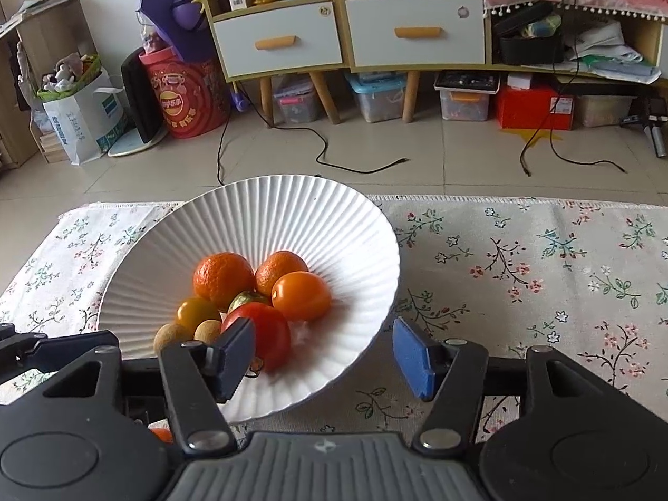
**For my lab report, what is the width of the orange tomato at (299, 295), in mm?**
34mm

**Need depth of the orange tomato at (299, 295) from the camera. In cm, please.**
22.1cm

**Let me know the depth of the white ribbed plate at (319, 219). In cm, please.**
28.9cm

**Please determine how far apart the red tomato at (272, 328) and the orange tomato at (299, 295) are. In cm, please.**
3.0cm

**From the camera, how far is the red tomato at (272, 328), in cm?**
19.8cm

